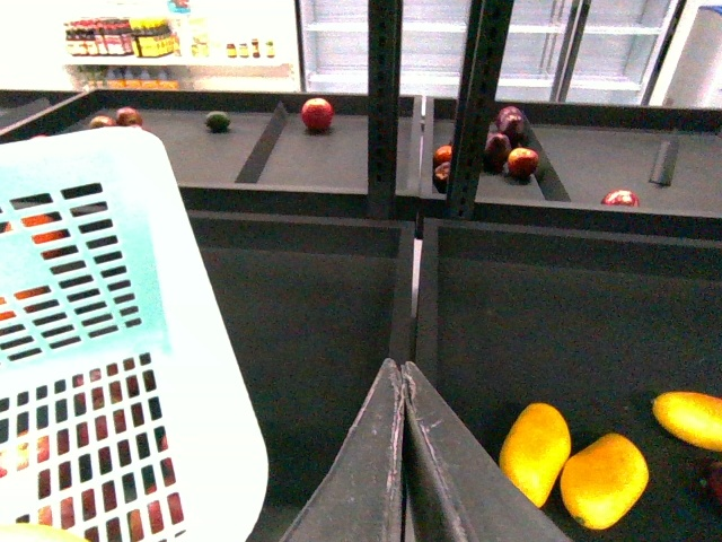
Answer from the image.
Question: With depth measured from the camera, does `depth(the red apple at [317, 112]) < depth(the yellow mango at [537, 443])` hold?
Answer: no

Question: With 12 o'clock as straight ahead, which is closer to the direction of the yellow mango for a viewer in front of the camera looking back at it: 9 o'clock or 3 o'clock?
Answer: 9 o'clock

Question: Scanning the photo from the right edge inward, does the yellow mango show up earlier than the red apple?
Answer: yes

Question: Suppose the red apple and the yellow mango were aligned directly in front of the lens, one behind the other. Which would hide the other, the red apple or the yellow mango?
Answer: the yellow mango

